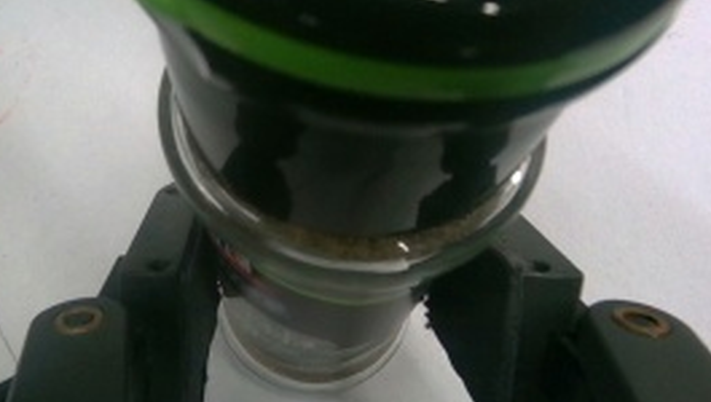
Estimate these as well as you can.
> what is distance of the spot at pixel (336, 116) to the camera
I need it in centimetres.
4.2cm.
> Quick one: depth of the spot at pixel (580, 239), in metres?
0.147m.
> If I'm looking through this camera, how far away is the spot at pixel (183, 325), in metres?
0.071m.
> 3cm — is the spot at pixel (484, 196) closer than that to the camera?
Nope.
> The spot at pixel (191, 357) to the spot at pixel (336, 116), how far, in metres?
0.045m.
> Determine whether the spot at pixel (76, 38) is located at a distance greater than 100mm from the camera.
Yep.
